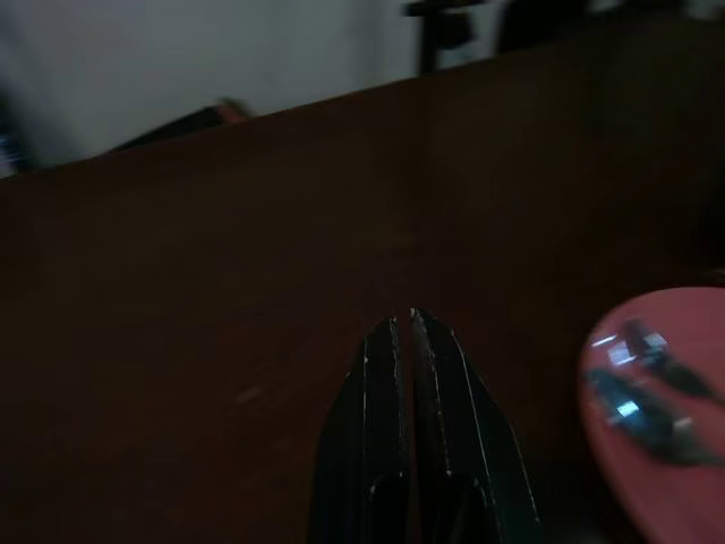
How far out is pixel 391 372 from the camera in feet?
0.278

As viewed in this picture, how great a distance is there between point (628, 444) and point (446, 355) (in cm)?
20.4

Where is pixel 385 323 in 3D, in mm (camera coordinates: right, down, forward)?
(4, 11, 99)

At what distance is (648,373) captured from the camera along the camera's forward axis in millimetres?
275

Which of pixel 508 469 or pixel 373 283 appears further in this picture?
pixel 373 283

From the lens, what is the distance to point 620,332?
0.942 feet

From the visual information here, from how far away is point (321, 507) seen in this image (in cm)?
6.6

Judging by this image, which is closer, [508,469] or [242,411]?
[508,469]

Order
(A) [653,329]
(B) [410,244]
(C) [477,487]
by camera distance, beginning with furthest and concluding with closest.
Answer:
(B) [410,244], (A) [653,329], (C) [477,487]

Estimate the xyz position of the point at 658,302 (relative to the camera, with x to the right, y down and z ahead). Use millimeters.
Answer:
(187, 21, 300)

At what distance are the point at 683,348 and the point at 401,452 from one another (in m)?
0.289

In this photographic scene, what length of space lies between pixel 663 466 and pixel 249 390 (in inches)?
8.45

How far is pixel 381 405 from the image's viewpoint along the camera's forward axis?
7.8 centimetres

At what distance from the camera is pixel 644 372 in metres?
0.275

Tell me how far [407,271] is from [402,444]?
270 millimetres

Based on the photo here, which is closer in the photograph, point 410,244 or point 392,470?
point 392,470

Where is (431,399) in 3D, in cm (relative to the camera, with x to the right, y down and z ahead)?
(1.0, 2.1, 7.7)

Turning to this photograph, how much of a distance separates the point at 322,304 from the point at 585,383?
0.164m

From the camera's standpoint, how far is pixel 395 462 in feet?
0.224

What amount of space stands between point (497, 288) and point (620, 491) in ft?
0.499

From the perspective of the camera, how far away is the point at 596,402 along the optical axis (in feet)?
0.824

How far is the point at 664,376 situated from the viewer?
0.902 feet

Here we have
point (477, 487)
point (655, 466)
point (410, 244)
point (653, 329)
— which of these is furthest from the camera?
point (410, 244)
